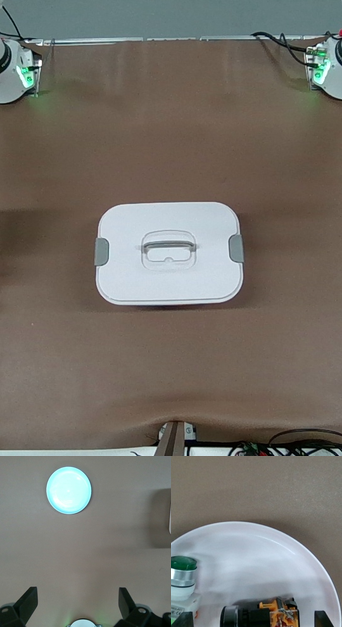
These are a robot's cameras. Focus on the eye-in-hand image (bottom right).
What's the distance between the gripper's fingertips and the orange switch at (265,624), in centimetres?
approx. 2.0 centimetres
